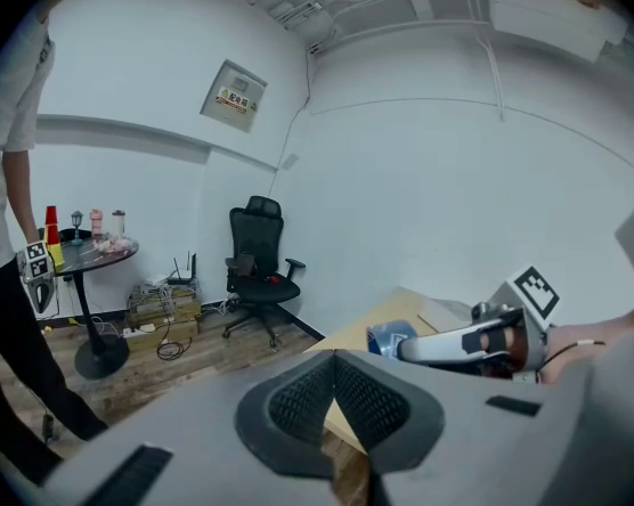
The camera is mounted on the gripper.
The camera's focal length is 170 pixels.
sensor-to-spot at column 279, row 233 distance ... 175 centimetres
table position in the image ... column 380, row 319
